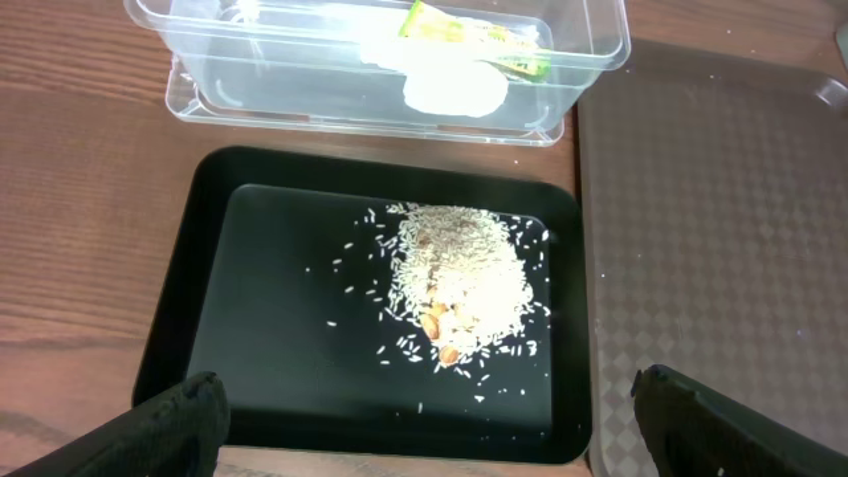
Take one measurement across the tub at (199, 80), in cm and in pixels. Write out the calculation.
Physical size ≈ 33.2 cm
Edges: (170, 72), (600, 72)
Size in pixels = 600 - 170 = 430 px
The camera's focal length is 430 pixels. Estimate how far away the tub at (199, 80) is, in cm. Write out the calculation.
Distance = focal length · physical size / size in pixels = 430 · 33.2 / 430 = 33.2 cm
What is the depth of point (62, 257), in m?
0.294
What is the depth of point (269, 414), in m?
0.277
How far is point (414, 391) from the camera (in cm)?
29.2
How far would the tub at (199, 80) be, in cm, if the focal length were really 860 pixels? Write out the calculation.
Distance = focal length · physical size / size in pixels = 860 · 33.2 / 430 = 66.4 cm
